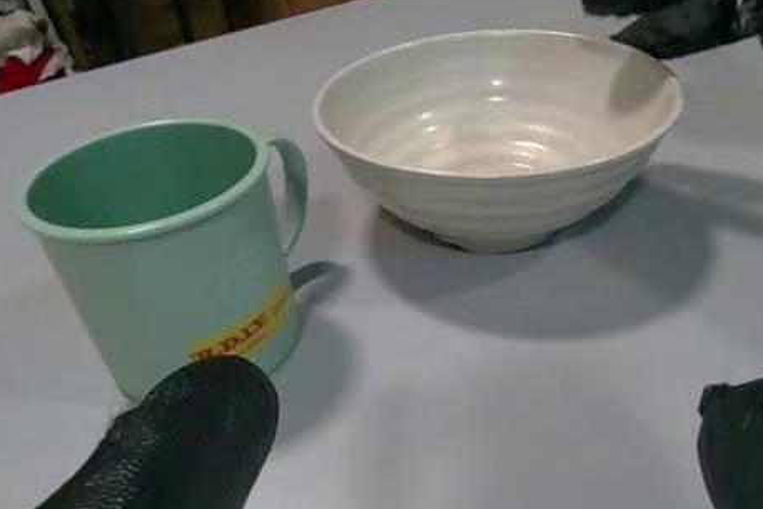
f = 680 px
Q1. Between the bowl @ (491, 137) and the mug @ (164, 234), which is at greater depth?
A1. The bowl.

